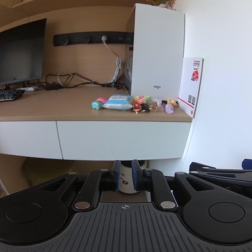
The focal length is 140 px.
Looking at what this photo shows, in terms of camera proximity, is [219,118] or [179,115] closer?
[219,118]

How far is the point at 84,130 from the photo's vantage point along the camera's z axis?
0.46 metres

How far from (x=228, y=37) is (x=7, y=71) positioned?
1.19 m

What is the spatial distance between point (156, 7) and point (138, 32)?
5.60 inches

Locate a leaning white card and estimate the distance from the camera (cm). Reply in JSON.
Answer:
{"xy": [191, 85], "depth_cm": 47.3}

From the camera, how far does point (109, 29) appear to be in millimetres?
793

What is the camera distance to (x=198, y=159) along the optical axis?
434 mm

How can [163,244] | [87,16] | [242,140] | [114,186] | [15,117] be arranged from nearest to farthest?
[163,244], [114,186], [242,140], [15,117], [87,16]

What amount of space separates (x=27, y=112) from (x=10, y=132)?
109 millimetres

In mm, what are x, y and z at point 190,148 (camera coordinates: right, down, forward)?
(237, 81, 487)

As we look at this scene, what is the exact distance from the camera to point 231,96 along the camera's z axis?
28.3 cm

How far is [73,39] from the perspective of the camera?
787 millimetres

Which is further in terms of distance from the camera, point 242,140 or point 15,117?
point 15,117

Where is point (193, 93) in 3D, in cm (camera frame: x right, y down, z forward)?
(23.7, -11.6, 45.8)

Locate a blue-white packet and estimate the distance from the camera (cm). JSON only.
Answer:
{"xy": [117, 101], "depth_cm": 47.0}

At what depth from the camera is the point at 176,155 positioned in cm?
54.1

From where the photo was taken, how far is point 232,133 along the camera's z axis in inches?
11.31

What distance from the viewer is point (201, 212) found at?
0.164 feet

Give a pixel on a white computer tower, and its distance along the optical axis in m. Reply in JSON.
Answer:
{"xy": [156, 52], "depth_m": 0.502}

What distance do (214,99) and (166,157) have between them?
0.29 metres
